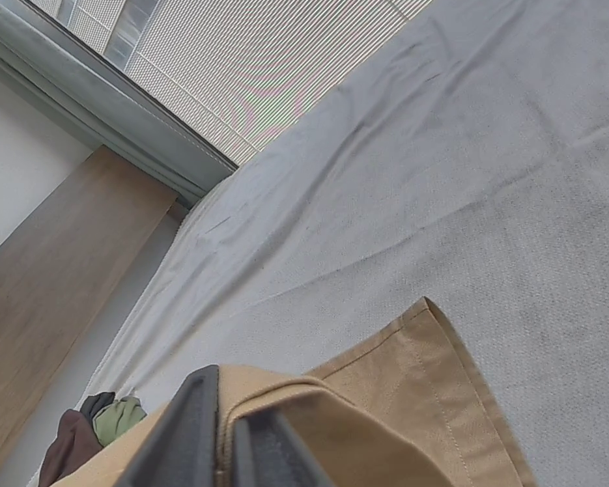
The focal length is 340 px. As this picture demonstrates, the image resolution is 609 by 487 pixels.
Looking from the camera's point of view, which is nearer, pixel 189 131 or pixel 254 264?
pixel 254 264

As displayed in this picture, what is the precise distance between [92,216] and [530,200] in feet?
3.996

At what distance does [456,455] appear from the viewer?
166 millimetres

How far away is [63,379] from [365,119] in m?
1.044

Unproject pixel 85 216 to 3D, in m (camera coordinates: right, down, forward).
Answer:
(-0.764, -0.079, 1.019)

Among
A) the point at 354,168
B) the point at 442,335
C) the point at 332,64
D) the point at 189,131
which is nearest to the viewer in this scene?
the point at 442,335

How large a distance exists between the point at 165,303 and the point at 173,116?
78.5 cm

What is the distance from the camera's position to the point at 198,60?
103.4cm

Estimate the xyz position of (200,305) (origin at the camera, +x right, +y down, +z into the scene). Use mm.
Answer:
(-179, 113, 576)

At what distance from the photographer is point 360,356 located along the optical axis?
10.27 inches

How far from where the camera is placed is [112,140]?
3.650 ft

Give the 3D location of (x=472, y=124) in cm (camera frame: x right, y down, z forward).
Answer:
(17.9, -11.6, 33.0)

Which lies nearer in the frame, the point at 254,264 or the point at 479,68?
the point at 479,68

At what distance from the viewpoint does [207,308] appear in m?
0.547

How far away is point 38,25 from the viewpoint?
859mm

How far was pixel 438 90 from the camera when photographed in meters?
0.421

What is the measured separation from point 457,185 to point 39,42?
4.498 feet

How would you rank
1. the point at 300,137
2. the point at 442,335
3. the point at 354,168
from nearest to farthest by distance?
the point at 442,335
the point at 354,168
the point at 300,137

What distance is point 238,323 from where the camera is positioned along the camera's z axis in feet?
1.474

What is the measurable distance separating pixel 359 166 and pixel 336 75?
672 millimetres

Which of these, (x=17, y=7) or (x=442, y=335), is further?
(x=17, y=7)

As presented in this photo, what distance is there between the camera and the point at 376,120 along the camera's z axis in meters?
0.518

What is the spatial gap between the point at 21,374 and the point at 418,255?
1033 millimetres
